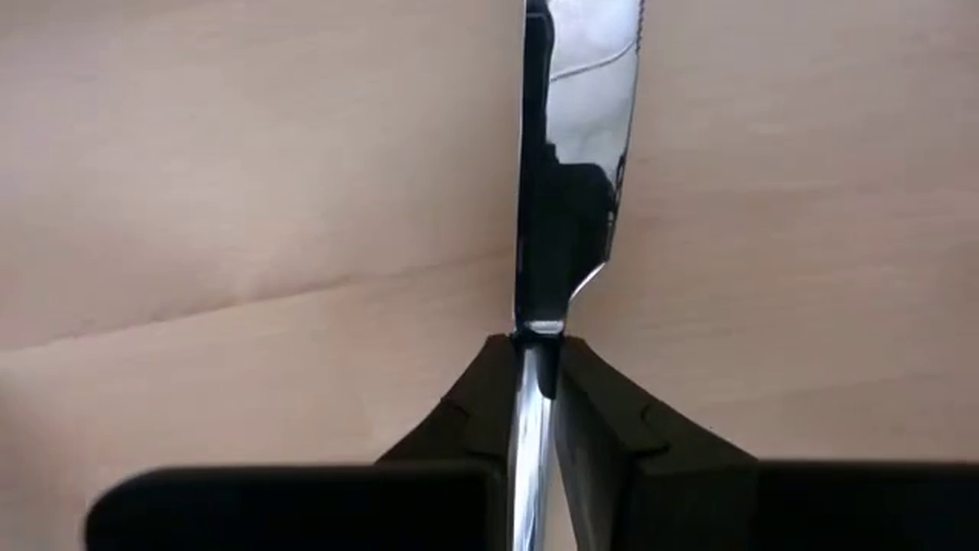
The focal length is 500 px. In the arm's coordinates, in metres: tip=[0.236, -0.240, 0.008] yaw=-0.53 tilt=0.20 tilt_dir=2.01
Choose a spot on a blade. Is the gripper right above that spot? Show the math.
Blade: at (533, 340)
Going straight down, the gripper lands at: (540, 338)
Offset right in the picture ≈ 0.000 m
Offset up in the picture ≈ 0.007 m
Picture right, in the arm's axes = (cos(yaw), sin(yaw)) = (cos(-0.53), sin(-0.53)) = (0.863, -0.506)
Picture up, in the arm's axes = (-sin(yaw), cos(yaw)) = (0.506, 0.863)
Move = offset right × picture right + offset up × picture up = 0.000 × (0.863, -0.506) + 0.007 × (0.506, 0.863) = (0.004, 0.006) m
Goal = tip + move = (0.236, -0.240) + (0.004, 0.006) = (0.240, -0.234) m
Length of the move = √(0.004² + 0.006²) = 0.007 m
Lined up (within 0.02 m)? 0.007 < 0.02, so yes
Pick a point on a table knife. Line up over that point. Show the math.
Table knife: at (578, 153)
Going straight down, the gripper lands at: (540, 338)
Offset right in the picture ≈ 0.007 m
Offset up in the picture ≈ 0.043 m
Picture right, in the arm's axes = (cos(yaw), sin(yaw)) = (cos(-0.53), sin(-0.53)) = (0.863, -0.506)
Picture up, in the arm's axes = (-sin(yaw), cos(yaw)) = (0.506, 0.863)
Move = offset right × picture right + offset up × picture up = 0.007 × (0.863, -0.506) + 0.043 × (0.506, 0.863) = (0.028, 0.034) m
Goal = tip + move = (0.236, -0.240) + (0.028, 0.034) = (0.264, -0.206) m
Length of the move = √(0.028² + 0.034²) = 0.044 m
Lined up to begin with (within 0.02 m)? 0.044 ≥ 0.02, so no
